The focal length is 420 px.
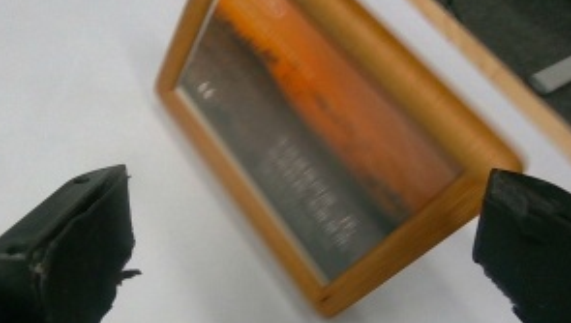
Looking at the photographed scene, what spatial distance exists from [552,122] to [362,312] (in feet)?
0.74

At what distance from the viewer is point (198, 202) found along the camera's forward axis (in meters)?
0.24

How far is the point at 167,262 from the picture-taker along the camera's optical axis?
0.22 metres

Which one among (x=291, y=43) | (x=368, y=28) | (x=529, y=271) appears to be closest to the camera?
(x=529, y=271)

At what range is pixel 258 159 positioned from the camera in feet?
0.72

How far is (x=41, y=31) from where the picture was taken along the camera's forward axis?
28.0 cm

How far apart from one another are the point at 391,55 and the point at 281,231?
104mm

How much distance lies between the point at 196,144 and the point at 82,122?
2.89 inches

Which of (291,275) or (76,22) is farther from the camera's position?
(76,22)

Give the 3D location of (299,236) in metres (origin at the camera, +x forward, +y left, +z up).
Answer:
(0.214, -0.007, -0.038)

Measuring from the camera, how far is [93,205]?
0.245ft

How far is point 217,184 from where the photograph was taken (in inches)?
9.75

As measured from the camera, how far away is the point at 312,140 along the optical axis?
0.20 meters

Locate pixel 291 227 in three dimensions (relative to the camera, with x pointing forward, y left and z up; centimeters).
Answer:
(21.7, -0.3, -3.4)

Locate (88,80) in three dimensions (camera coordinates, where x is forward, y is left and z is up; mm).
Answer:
(267, 128, 53)

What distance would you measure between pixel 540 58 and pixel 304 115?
146.4cm

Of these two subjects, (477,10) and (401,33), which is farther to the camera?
(477,10)

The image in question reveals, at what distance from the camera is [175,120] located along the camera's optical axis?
255 mm

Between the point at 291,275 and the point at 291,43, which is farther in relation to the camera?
the point at 291,275

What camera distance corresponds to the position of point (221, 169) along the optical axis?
23.7 centimetres

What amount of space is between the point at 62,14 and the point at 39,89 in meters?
0.07

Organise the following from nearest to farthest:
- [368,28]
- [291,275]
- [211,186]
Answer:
[368,28] < [291,275] < [211,186]
